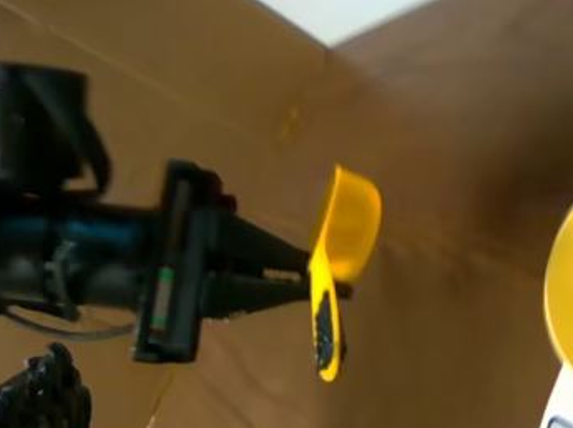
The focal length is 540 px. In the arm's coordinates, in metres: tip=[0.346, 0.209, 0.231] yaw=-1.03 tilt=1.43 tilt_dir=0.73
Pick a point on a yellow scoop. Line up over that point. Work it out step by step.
Yellow scoop: pixel (347, 229)
Spot straight below the gripper: below the picture
Gap right in the picture ≈ -0.076 m
Gap up in the picture ≈ 0.154 m
Picture right, in the arm's axes = (cos(yaw), sin(yaw)) = (cos(-1.03), sin(-1.03)) = (0.515, -0.857)
Picture up, in the arm's axes = (-sin(yaw), cos(yaw)) = (0.857, 0.515)
Move = gap right * picture right + gap up * picture up = -0.076 * (0.515, -0.857) + 0.154 * (0.857, 0.515) = (0.093, 0.144) m
New position = tip + move = (0.346, 0.209) + (0.093, 0.144) = (0.439, 0.353) m
Length of the move = sqrt(0.093^2 + 0.144^2) = 0.171 m
Already lined up (within 0.02 m)? 0.171 >= 0.02, so no
